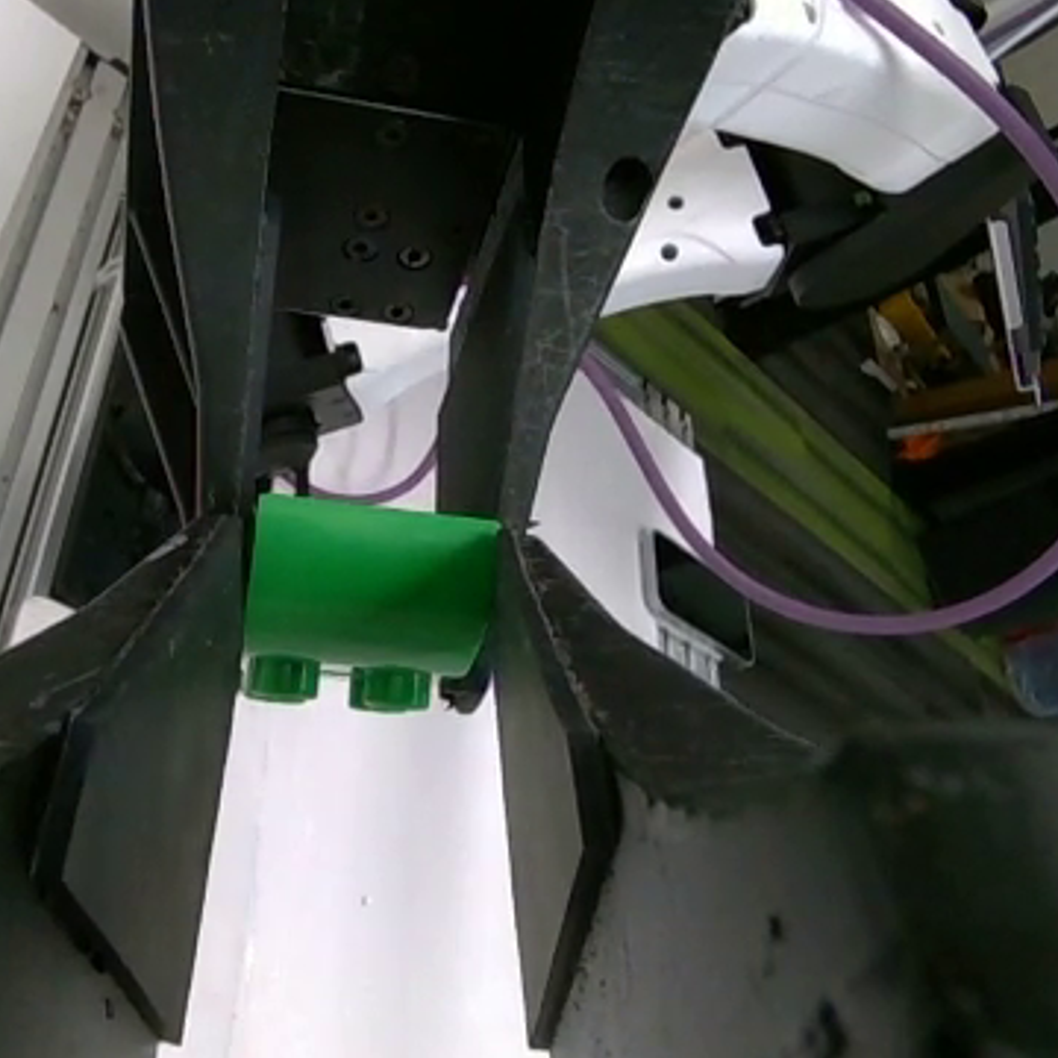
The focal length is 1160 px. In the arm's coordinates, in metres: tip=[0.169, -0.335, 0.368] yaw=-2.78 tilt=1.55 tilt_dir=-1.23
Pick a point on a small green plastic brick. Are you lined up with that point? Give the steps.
Small green plastic brick: pixel (274, 677)
Where the gripper would land, going straight down: (361, 551)
Offset right in the picture ~ 0.004 m
Offset up in the picture ~ -0.010 m
Picture right, in the arm's axes = (cos(yaw), sin(yaw)) = (cos(-2.78), sin(-2.78)) = (-0.935, -0.354)
Picture up, in the arm's axes = (-sin(yaw), cos(yaw)) = (0.354, -0.935)
Move = offset right * picture right + offset up * picture up = 0.004 * (-0.935, -0.354) + (-0.010) * (0.354, -0.935) = (-0.007, 0.008) m
Target = tip + move = (0.169, -0.335) + (-0.007, 0.008) = (0.162, -0.327) m
Distance to move = sqrt((-0.007)**2 + 0.008**2) = 0.011 m
Lined up (within 0.02 m)? 0.011 < 0.02, so yes
